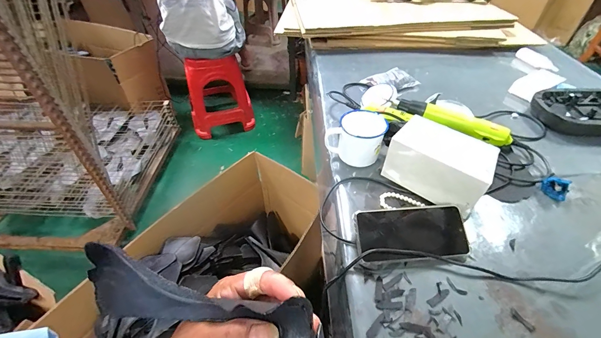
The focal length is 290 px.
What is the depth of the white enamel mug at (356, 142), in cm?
56.3
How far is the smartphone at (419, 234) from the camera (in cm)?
43.5
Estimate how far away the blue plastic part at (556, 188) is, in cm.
50.7
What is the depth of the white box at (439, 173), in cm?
50.3
